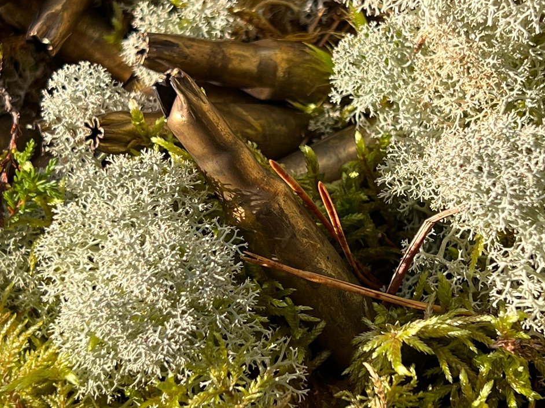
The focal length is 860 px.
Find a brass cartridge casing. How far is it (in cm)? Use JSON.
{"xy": [265, 211], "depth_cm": 10.8}
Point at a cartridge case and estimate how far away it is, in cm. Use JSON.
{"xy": [237, 115], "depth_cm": 12.8}
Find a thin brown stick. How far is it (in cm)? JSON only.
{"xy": [337, 283], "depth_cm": 10.8}
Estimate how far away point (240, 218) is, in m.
0.109
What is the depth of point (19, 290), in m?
0.116
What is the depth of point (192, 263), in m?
0.103
